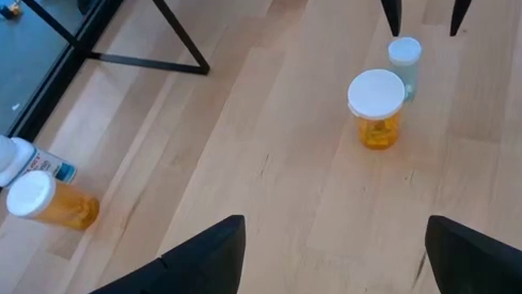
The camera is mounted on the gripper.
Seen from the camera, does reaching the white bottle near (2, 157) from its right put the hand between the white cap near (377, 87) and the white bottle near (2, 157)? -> yes
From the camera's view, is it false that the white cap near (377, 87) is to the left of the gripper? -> yes
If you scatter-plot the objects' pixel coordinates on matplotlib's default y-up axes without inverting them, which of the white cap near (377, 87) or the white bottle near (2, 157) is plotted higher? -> the white bottle
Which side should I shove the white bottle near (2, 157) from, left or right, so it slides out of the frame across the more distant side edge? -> left
